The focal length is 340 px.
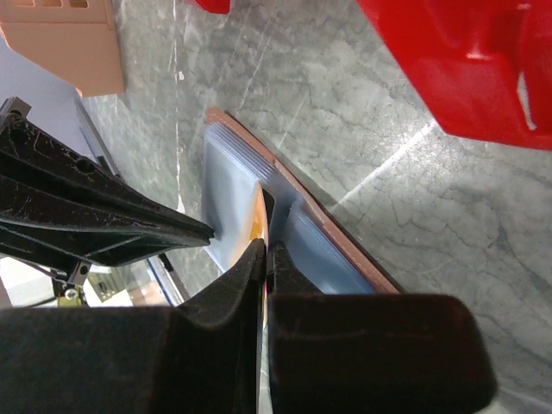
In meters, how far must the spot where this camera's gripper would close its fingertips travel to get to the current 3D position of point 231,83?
0.090

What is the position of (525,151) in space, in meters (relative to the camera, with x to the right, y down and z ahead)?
(0.058, -0.013, 0.080)

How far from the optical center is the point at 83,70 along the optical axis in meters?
0.324

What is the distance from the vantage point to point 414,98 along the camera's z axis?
9.9 cm

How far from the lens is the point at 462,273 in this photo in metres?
0.103

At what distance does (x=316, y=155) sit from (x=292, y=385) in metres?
0.119

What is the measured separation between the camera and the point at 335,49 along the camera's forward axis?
117 mm

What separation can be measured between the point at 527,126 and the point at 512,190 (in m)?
0.042

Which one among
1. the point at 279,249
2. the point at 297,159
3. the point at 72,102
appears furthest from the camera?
the point at 72,102

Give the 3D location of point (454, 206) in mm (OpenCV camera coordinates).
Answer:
(50, 1, 99)

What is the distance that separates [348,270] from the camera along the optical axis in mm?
138

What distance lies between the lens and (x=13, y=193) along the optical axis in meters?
0.165

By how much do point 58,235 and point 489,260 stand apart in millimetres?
213

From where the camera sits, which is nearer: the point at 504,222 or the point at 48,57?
the point at 504,222

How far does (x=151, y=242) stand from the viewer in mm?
214

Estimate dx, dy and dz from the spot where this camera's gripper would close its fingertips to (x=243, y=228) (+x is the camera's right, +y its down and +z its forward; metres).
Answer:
(-0.018, -0.003, 0.038)

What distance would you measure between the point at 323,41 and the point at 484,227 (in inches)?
3.22

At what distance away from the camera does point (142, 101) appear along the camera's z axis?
1.047 ft

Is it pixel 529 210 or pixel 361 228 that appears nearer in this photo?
pixel 529 210

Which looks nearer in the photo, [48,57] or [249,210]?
[249,210]

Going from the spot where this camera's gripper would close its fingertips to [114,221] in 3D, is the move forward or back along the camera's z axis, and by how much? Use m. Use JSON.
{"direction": "forward", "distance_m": 0.038}

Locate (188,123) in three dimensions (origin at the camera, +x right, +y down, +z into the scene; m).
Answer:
(-0.068, -0.058, 0.244)

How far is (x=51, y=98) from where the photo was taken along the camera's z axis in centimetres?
68.7

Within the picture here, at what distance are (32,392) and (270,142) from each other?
0.146 meters

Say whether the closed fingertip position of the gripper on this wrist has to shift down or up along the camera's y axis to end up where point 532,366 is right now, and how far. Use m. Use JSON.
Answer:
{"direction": "down", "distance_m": 0.028}

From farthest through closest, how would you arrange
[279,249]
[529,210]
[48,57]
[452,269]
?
[48,57] → [279,249] → [452,269] → [529,210]
